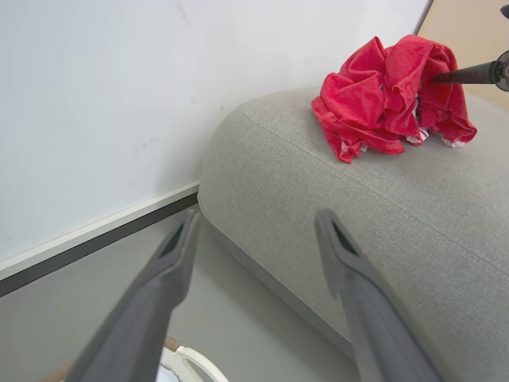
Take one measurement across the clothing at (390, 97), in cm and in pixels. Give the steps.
Physical size ≈ 15.1 cm
Endpoints: (383, 48), (399, 152)
Apparent size = √((399 - 383)² + (152 - 48)²) = 105 px
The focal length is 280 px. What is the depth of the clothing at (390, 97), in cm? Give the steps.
Distance from the camera = focal length × physical size / apparent size = 280 × 15.1 / 105 = 40.3 cm
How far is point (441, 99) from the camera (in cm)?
39.4
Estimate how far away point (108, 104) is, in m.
0.433
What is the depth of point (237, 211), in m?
0.498
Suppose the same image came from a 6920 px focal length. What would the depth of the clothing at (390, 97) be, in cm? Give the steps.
Distance from the camera = focal length × physical size / apparent size = 6920 × 15.1 / 105 = 995.2 cm
